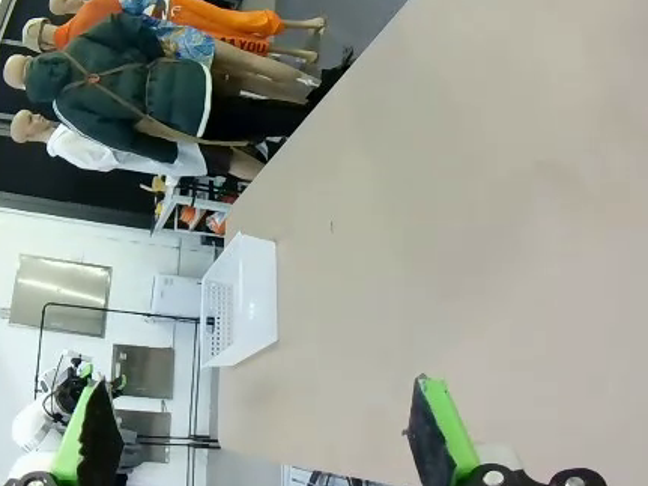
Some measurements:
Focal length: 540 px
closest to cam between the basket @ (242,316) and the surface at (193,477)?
It looks like the basket @ (242,316) is nearer.
